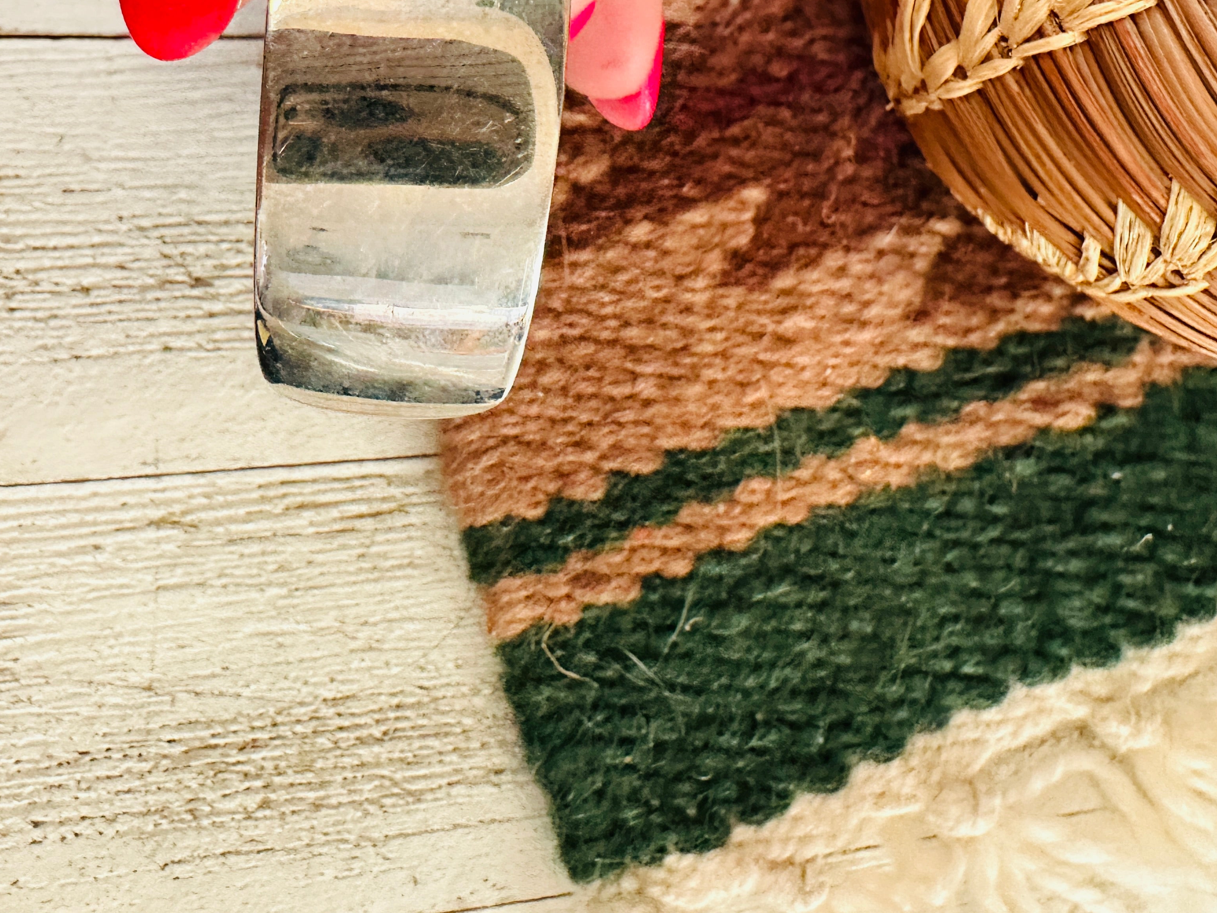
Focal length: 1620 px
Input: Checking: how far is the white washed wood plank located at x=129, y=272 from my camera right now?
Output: Looks like 28.3 centimetres.
